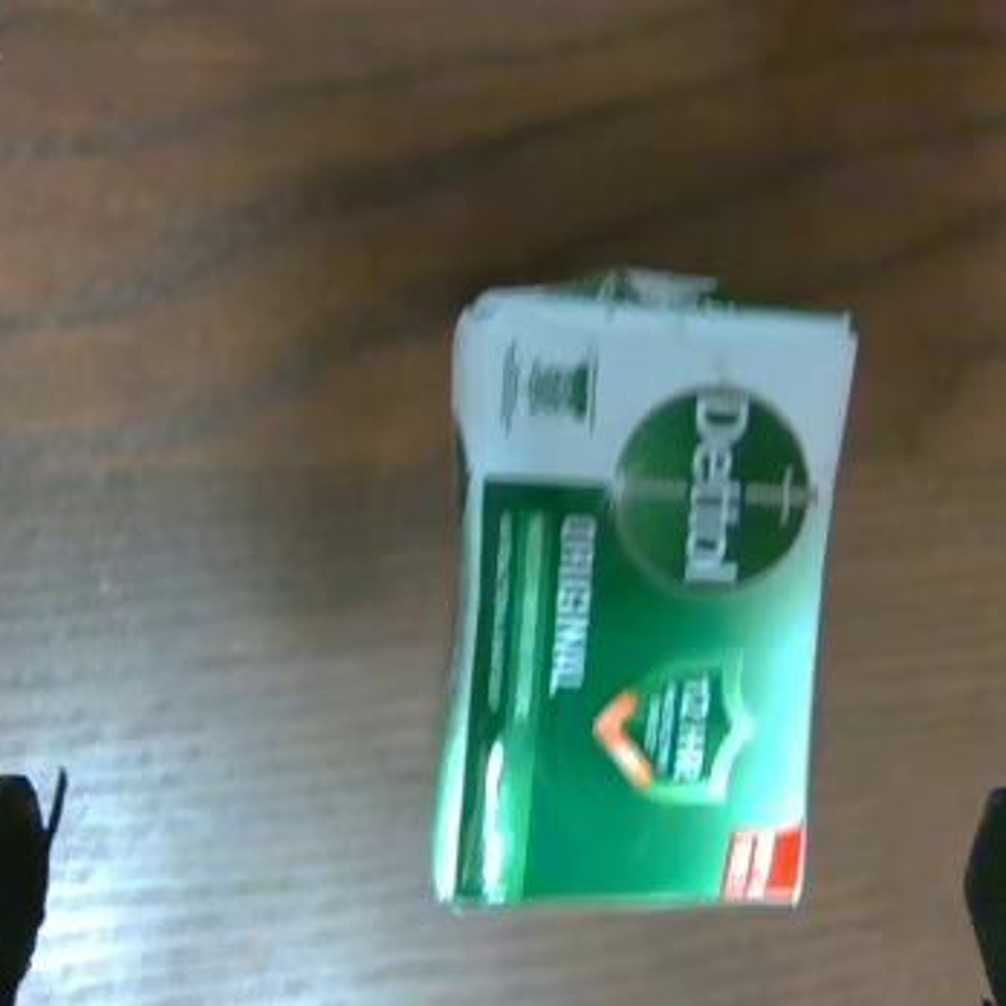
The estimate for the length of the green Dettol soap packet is 8.9 centimeters.
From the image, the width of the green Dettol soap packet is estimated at 4.9 centimeters.
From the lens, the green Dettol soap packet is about 12.3 centimeters away.
